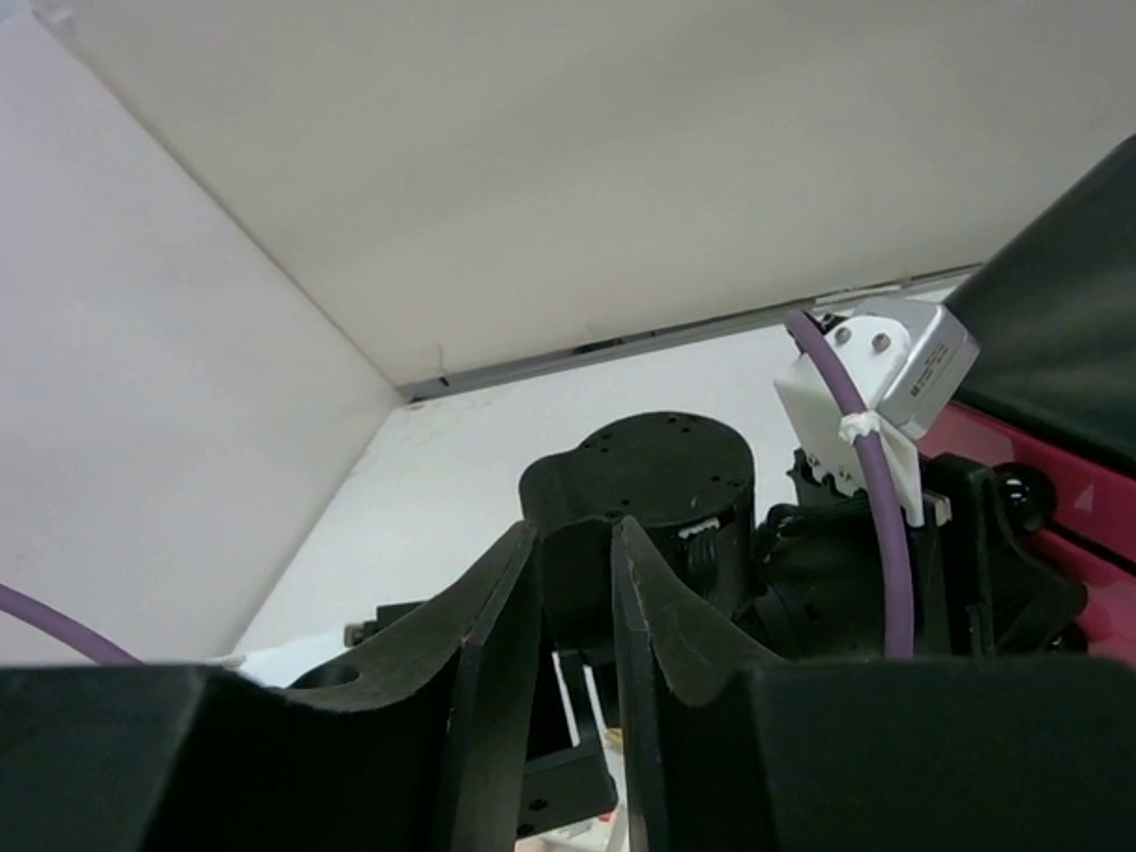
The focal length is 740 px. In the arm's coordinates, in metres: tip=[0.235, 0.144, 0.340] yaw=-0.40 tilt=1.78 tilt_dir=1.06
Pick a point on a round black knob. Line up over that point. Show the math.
Round black knob: pixel (1024, 489)
Going straight down, the gripper lands at: (815, 822)
Offset right in the picture ≈ 0.106 m
Offset up in the picture ≈ 0.109 m
Picture right, in the arm's axes = (cos(yaw), sin(yaw)) = (cos(-0.40), sin(-0.40)) = (0.921, -0.389)
Picture up, in the arm's axes = (-sin(yaw), cos(yaw)) = (0.389, 0.921)
Move = offset right · picture right + offset up · picture up = 0.106 · (0.921, -0.389) + 0.109 · (0.389, 0.921) = (0.140, 0.059) m
Target = tip + move = (0.235, 0.144) + (0.140, 0.059) = (0.375, 0.203) m
Length of the move = √(0.140² + 0.059²) = 0.152 m
Lined up to begin with (within 0.02 m)? 0.152 ≥ 0.02, so no
